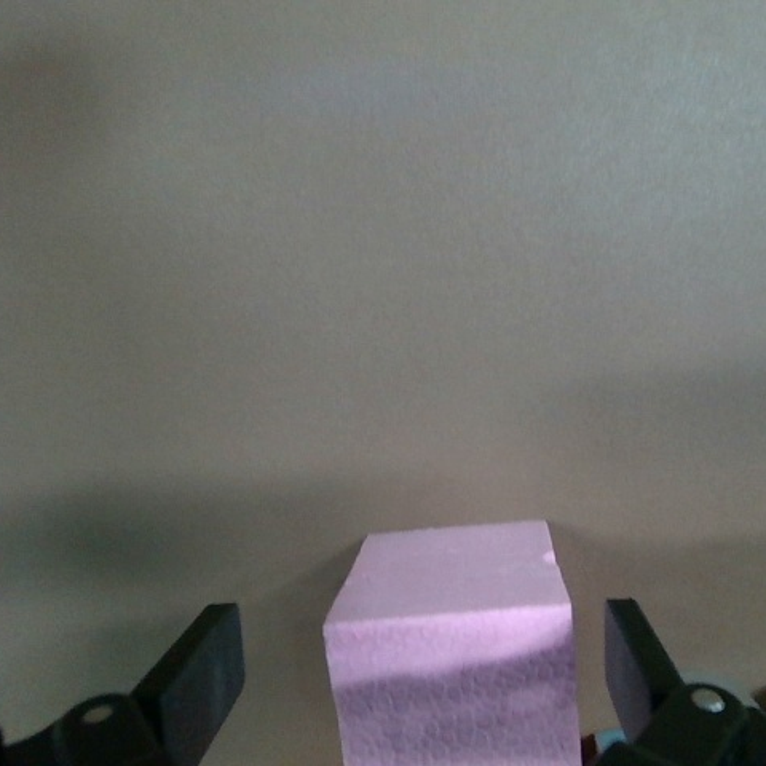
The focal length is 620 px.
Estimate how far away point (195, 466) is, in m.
0.20
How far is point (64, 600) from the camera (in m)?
0.21
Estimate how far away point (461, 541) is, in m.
0.19
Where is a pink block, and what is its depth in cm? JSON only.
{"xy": [450, 621], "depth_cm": 14.5}
